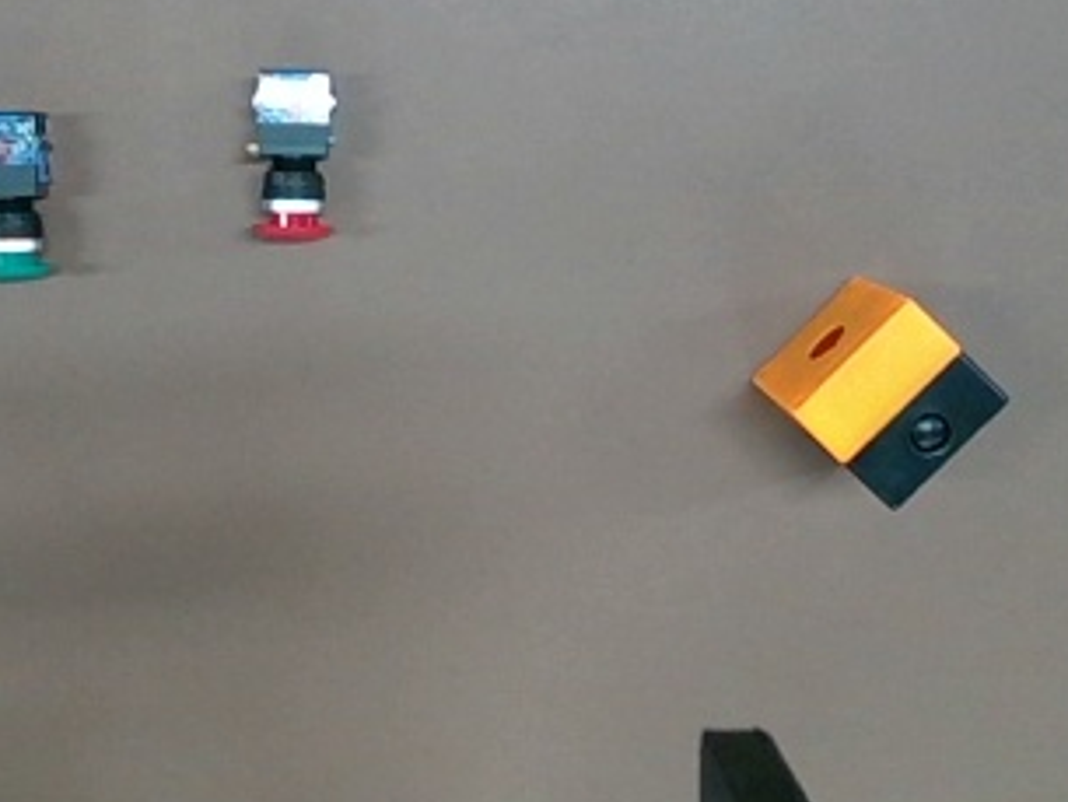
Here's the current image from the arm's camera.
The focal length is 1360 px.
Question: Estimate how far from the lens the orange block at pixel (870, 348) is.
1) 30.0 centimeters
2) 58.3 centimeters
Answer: 2) 58.3 centimeters

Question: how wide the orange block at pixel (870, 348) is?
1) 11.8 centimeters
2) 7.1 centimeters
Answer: 2) 7.1 centimeters

